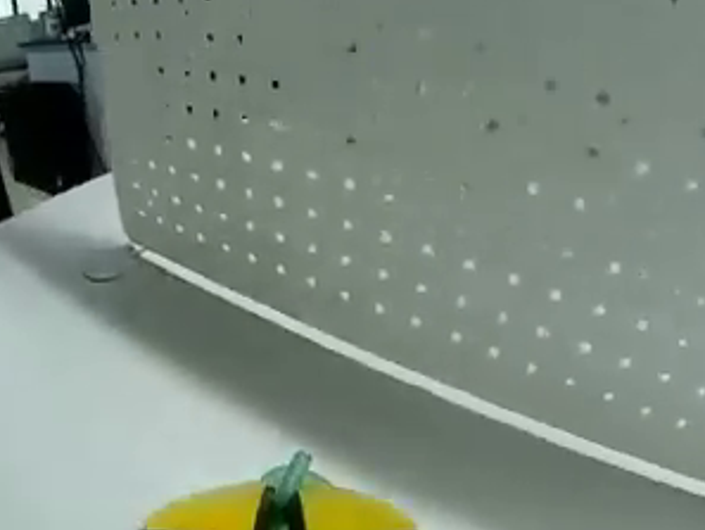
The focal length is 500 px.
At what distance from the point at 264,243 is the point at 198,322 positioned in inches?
3.41

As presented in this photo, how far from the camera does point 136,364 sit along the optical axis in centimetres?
32.9

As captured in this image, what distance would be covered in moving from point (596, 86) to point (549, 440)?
213 millimetres

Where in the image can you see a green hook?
(286, 488)

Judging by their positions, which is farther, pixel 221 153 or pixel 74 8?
pixel 74 8

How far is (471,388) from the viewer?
0.311 meters

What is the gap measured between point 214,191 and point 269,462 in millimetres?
192

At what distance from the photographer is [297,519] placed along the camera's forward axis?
9.2 cm

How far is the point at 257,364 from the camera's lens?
341mm

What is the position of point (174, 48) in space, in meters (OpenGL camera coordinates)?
(-0.118, 0.148, -0.305)

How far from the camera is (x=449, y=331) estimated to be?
11.83 inches

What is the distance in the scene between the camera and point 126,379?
31.6cm

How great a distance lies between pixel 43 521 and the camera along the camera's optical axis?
21.3 centimetres

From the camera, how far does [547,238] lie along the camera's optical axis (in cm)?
24.2

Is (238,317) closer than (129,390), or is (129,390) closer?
(129,390)

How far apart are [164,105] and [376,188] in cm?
17.5

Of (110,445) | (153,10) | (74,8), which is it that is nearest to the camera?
(110,445)

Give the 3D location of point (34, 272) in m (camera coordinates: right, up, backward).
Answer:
(-0.299, -0.009, -0.409)
